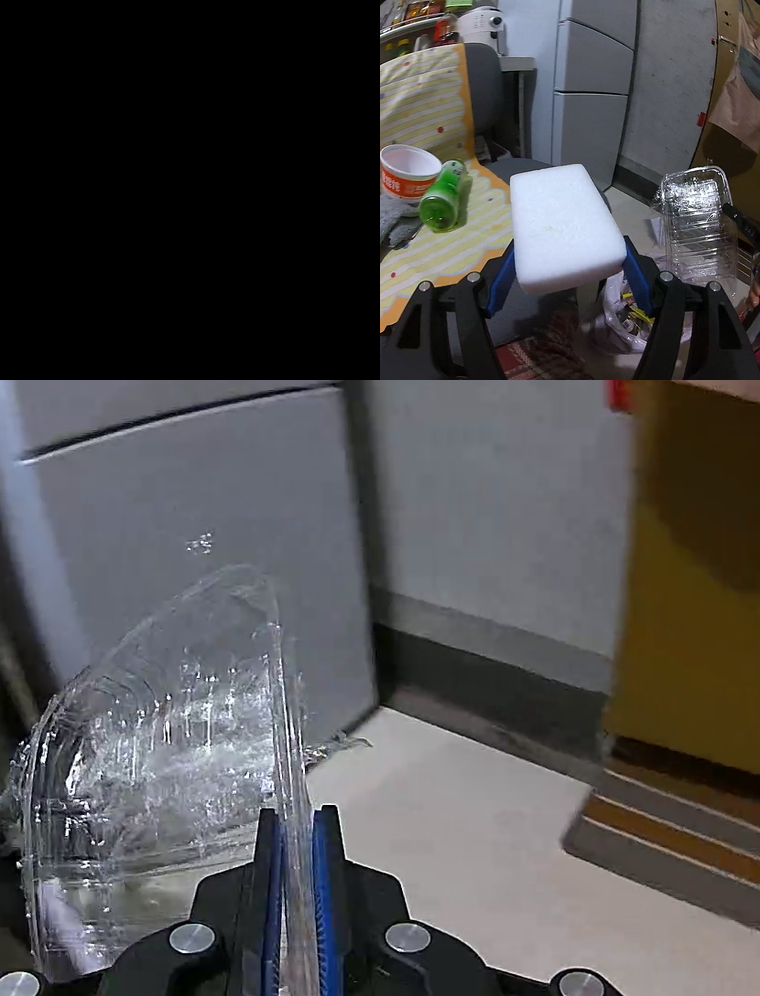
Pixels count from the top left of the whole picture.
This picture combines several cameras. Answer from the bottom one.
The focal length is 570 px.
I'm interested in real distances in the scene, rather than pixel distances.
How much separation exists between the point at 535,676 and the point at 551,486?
1.083ft

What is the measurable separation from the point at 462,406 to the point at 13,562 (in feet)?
2.288

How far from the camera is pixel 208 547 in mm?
680

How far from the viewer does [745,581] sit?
0.610 meters

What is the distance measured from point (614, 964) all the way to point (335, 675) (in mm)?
643

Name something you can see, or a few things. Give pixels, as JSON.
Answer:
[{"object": "clear plastic clamshell container", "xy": [178, 741]}]

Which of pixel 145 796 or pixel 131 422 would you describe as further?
pixel 131 422

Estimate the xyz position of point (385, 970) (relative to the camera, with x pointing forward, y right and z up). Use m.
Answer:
(0.074, 0.002, -0.041)

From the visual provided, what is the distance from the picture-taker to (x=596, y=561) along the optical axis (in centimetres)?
79.7

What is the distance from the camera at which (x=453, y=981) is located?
0.069 meters

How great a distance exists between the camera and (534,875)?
75.6cm

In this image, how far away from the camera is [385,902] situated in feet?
0.288

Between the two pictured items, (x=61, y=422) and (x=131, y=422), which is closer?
(x=61, y=422)

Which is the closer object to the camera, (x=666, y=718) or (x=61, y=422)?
(x=61, y=422)

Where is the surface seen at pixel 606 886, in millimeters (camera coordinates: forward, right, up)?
(720, 328, -276)

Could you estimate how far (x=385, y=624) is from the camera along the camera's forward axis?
1.107m

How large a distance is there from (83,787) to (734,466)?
720mm

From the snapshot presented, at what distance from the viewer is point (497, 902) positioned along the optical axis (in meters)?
0.720
